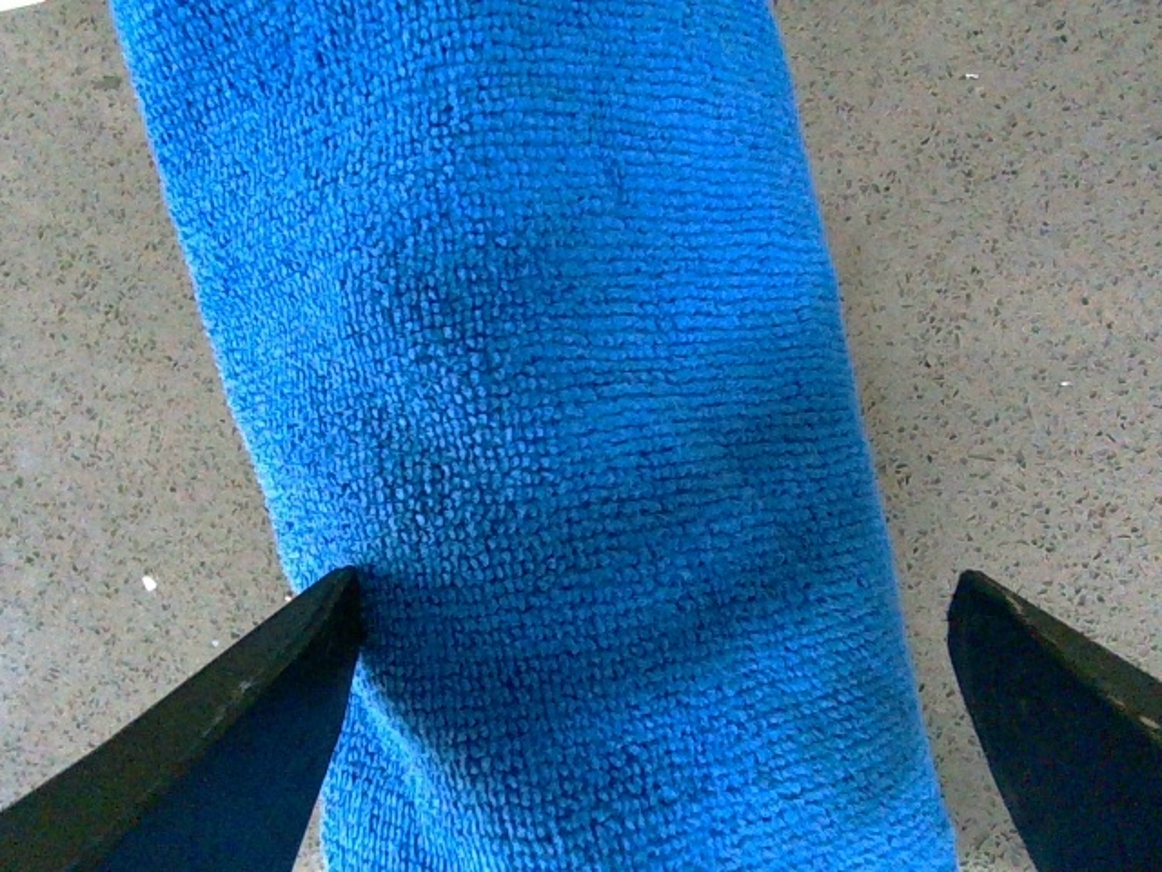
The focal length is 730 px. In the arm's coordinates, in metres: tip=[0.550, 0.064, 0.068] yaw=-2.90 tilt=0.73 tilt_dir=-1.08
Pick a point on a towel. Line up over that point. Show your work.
Towel: pixel (547, 364)
Where the gripper would land: (643, 599)
Gap right in the picture ≈ -0.010 m
Gap up in the picture ≈ 0.029 m
Picture right, in the arm's axes = (cos(yaw), sin(yaw)) = (cos(-2.90), sin(-2.90)) = (-0.971, -0.239)
Picture up, in the arm's axes = (-sin(yaw), cos(yaw)) = (0.239, -0.971)
Move = gap right × picture right + gap up × picture up = -0.010 × (-0.971, -0.239) + 0.029 × (0.239, -0.971) = (0.017, -0.026) m
Target = tip + move = (0.550, 0.064) + (0.017, -0.026) = (0.567, 0.038) m
Length of the move = √(0.017² + (-0.026)²) = 0.031 m
Lined up before moving (within 0.02 m)? 0.031 ≥ 0.02, so no
